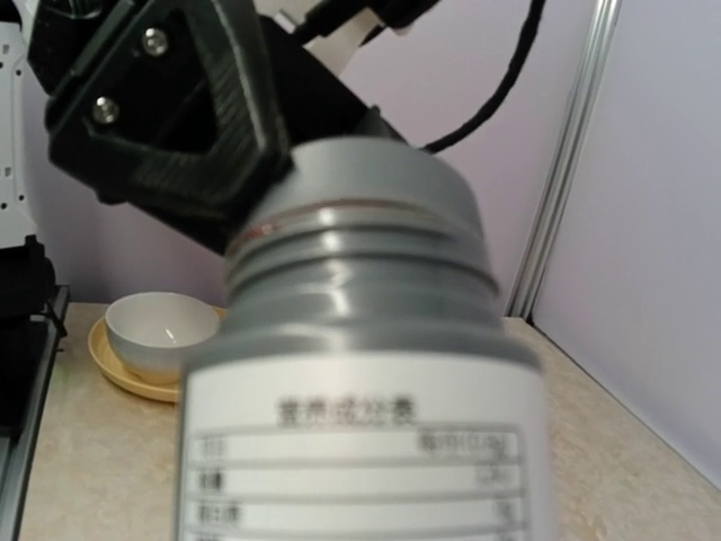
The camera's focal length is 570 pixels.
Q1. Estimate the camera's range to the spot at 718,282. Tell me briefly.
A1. Looks like 64.9cm.

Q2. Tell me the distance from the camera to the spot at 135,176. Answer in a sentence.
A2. The depth is 11.6cm.

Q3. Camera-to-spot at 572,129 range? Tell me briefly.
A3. 89.2cm from the camera.

